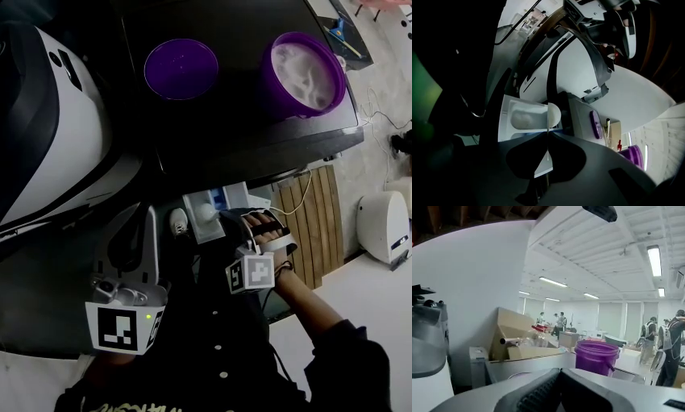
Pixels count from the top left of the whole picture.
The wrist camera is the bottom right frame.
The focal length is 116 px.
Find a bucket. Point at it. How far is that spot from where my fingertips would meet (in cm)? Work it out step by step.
Where the fingertips would meet: pixel (568, 365), depth ≈ 11.0 cm
Bucket: pixel (595, 354), depth ≈ 34.2 cm
Forward = object depth - fingertip depth = 34.2 - 11.0 = 23.2 cm
Right of the fingertips ≈ 10.3 cm
Down from the fingertips ≈ 8.0 cm
Distance = √(forward² + right² + down²) = √(23.2² + 10.3² + 8.0²) = 26.6 cm
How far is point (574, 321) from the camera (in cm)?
601.9
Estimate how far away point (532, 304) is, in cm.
515.3
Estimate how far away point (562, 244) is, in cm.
228.1
